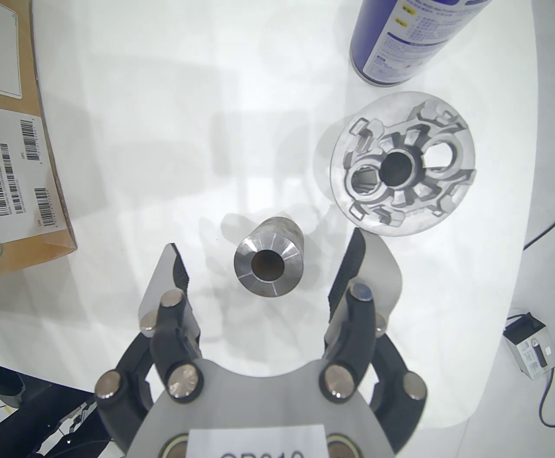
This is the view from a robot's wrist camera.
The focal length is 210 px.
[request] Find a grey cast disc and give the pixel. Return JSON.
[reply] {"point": [400, 164]}
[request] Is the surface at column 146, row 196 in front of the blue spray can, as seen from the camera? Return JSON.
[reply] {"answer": false}
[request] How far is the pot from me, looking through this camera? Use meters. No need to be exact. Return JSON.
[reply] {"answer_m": null}
